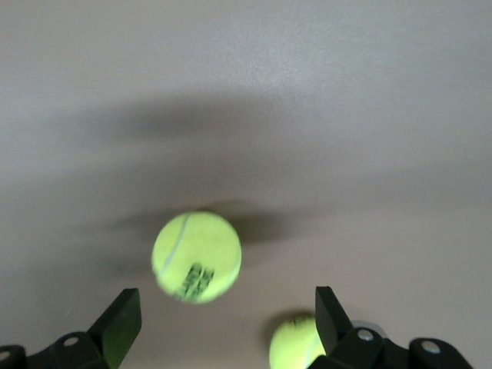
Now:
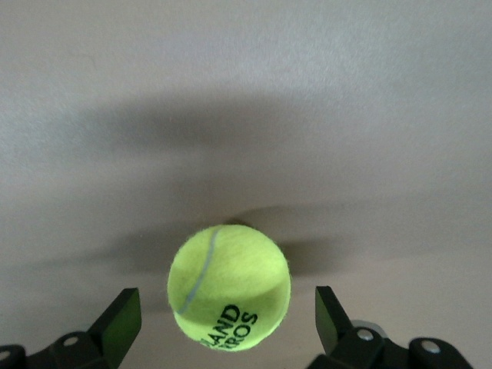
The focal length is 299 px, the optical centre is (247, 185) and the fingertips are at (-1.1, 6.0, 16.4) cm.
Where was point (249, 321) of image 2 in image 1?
[207, 279]
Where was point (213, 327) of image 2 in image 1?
[182, 284]
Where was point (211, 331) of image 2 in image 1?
[181, 286]
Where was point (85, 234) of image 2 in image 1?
[86, 209]
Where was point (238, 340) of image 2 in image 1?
[200, 293]
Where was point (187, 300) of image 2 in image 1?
[165, 265]
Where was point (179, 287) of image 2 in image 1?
[160, 255]
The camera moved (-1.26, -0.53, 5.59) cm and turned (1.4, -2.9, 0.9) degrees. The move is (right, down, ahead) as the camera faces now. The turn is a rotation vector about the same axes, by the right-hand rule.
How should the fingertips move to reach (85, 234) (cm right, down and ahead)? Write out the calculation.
Same point in image 1: (86, 209)
Lens distortion: small
Without the rotation = (86, 209) rotated by (-1.4, 2.9, -0.9) degrees = (105, 218)
Parallax in x = 105 - 85 = 20 px
Pixels from centre = 105 - 247 = -142 px
Depth = (focal length × move right - pixels from centre × move ahead) / parallax = (299 × (-1.26) - (-142) × 5.59) / 20 = (-376.74 - (-793.78)) / 20 = 417.04 / 20 = 20.9 cm
Right of the camera ≈ -11.5 cm
Down from the camera ≈ 3.4 cm
From the fingertips = (right, down, depth) - fingertips = (-11.5, 3.4, 20.9) - (-1.1, 6.0, 16.4) = (-10.4, -2.6, 4.5) cm
If I closed now, would that point be between the fingertips? no
